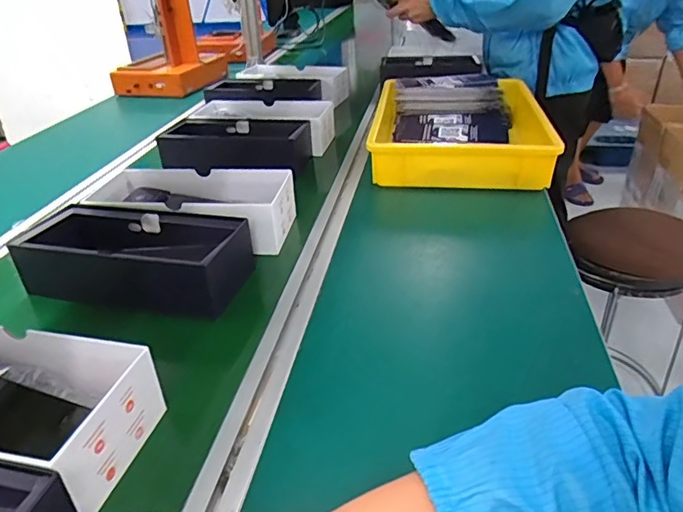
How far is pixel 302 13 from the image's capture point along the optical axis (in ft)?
7.168

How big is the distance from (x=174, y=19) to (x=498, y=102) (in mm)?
896

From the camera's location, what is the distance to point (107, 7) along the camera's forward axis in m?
2.414

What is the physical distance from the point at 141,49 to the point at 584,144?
220.2cm

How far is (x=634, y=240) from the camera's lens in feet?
3.924

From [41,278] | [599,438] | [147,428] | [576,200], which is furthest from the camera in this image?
[576,200]

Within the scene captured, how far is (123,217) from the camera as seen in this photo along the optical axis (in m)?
0.666

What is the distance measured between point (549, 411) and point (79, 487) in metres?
0.321

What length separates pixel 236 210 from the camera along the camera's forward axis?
2.147 feet

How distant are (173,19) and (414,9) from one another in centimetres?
65.3

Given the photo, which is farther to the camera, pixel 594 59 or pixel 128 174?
pixel 594 59

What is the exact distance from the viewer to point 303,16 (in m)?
2.178

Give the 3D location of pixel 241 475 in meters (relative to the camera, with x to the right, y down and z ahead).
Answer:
(-0.077, 0.169, 0.402)

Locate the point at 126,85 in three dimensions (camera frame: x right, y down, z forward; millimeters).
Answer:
(-584, -464, 1418)

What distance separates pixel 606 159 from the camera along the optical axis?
2.450 meters

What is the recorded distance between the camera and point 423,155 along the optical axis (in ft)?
2.602

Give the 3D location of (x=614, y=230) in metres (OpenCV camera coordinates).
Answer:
(0.632, -0.060, 1.212)

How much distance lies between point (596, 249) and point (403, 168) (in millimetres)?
656

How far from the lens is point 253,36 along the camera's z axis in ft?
5.304

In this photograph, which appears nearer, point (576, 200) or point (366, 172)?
point (366, 172)

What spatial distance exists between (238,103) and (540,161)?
2.034 ft

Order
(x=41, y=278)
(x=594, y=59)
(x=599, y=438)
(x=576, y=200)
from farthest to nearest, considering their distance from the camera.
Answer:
(x=576, y=200) → (x=594, y=59) → (x=41, y=278) → (x=599, y=438)

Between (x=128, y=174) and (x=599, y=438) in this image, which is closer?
(x=599, y=438)
